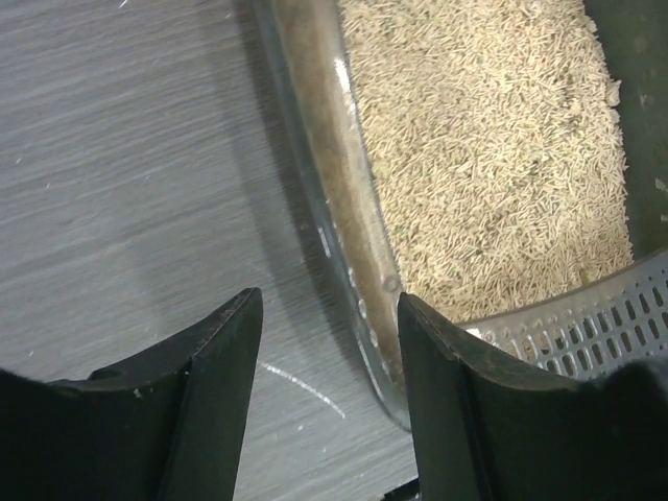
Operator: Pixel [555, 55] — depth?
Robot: roughly 29.3 cm
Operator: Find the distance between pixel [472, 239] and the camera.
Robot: roughly 28.3 cm
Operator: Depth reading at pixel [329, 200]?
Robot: roughly 20.8 cm
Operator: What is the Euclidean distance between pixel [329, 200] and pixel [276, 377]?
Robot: roughly 13.2 cm
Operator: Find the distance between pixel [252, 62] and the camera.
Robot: roughly 27.0 cm
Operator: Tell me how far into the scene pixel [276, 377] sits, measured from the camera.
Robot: roughly 27.2 cm
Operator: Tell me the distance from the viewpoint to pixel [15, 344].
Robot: roughly 24.5 cm
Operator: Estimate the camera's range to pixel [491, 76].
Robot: roughly 28.5 cm
